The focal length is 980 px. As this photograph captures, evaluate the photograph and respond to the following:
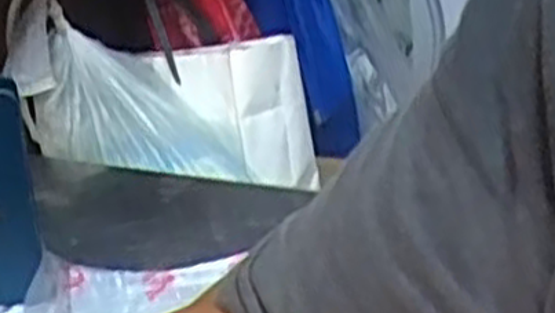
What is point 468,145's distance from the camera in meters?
0.263

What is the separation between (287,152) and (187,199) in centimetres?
14.5

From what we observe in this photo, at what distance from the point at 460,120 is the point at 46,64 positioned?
0.430 m

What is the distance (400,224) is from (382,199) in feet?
0.037

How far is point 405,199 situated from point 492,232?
2.8cm

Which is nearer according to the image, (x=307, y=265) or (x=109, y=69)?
(x=307, y=265)

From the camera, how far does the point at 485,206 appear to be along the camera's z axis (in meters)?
0.260

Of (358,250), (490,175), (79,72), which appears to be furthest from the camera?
(79,72)

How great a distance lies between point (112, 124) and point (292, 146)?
0.136 metres

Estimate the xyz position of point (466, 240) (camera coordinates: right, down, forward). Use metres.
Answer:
(0.049, 0.022, 0.264)

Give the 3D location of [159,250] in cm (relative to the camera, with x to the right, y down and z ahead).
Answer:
(-6.6, 5.2, 53.8)

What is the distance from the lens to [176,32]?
0.781m

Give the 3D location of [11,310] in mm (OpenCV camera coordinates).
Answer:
(-122, 70, 435)

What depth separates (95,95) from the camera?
25.82 inches

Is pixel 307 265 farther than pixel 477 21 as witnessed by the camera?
Yes

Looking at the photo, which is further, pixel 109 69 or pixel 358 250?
pixel 109 69

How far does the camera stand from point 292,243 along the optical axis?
314 millimetres

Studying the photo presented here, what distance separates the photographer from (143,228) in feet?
1.838

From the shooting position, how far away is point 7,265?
0.434m

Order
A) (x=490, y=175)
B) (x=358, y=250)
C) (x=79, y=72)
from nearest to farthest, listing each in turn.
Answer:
(x=490, y=175) < (x=358, y=250) < (x=79, y=72)

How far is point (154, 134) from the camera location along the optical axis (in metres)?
0.660

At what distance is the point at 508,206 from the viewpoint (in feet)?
0.835

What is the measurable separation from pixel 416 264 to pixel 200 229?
29.5 centimetres
